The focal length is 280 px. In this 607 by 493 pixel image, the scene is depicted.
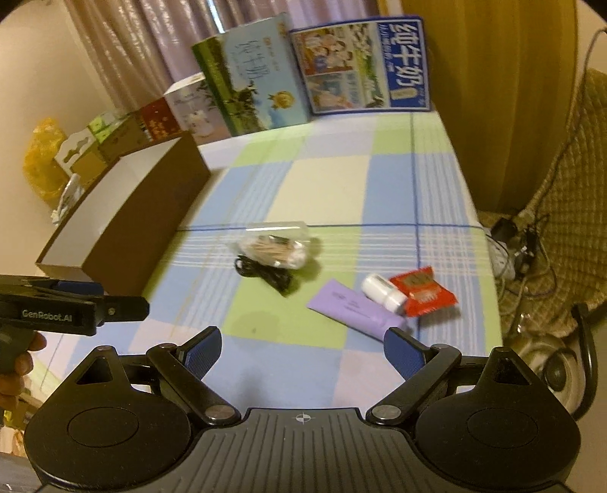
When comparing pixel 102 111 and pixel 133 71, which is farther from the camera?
pixel 102 111

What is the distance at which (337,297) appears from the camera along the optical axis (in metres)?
0.298

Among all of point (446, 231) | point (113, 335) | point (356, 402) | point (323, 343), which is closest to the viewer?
point (356, 402)

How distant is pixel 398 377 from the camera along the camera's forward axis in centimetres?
23.9

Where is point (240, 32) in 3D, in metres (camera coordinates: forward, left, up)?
(0.422, 0.125, 0.461)

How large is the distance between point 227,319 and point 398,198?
28.2 cm

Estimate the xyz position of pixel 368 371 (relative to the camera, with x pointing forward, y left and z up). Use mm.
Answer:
(251, -63, -104)

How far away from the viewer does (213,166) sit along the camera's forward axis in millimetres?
584

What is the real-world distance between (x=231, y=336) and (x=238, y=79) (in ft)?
1.743

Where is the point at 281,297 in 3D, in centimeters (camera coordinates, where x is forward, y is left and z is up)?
(33.1, 2.5, -4.3)

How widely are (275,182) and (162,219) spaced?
0.673 feet

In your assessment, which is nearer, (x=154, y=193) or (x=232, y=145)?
(x=154, y=193)

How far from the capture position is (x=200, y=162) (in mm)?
522

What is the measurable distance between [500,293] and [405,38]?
591 millimetres

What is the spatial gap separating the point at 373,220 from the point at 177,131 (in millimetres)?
610

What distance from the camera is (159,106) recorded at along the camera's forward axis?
23.62 inches

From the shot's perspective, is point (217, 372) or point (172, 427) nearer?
point (172, 427)

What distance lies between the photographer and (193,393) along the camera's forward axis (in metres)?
0.063

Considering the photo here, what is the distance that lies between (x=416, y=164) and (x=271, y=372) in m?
0.375

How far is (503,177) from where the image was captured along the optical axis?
68.9 cm

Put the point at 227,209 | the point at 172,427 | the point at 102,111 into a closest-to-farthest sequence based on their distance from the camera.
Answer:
the point at 172,427
the point at 227,209
the point at 102,111

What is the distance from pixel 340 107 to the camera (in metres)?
0.576

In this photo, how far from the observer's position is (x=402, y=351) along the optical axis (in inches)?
4.14
